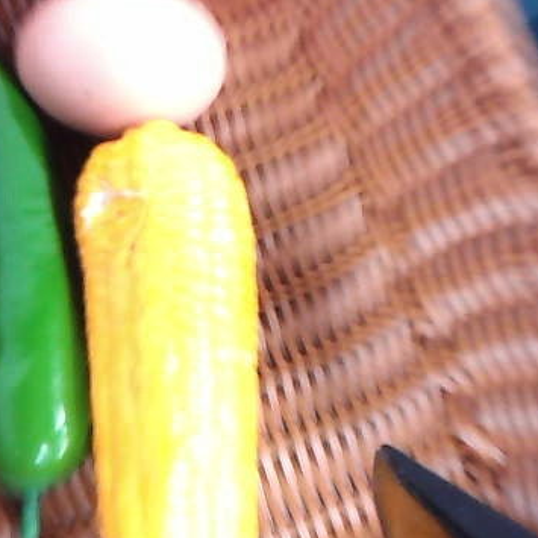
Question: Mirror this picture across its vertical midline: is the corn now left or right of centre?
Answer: right

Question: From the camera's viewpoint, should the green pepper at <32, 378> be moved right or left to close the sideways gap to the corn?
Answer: right

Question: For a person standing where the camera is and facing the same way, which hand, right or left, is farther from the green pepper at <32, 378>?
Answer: right

